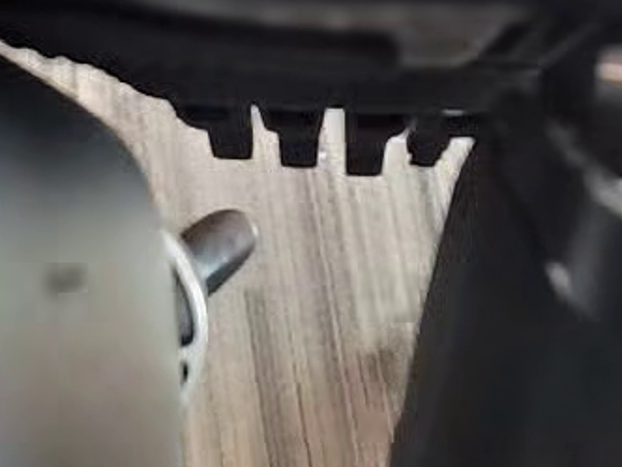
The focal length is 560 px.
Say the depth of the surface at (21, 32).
It's about 6.3 cm away.
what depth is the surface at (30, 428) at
Around 7.2 cm.
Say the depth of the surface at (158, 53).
About 6.3 cm.
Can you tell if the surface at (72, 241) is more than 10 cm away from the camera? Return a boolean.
False
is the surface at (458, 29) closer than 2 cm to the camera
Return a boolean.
False
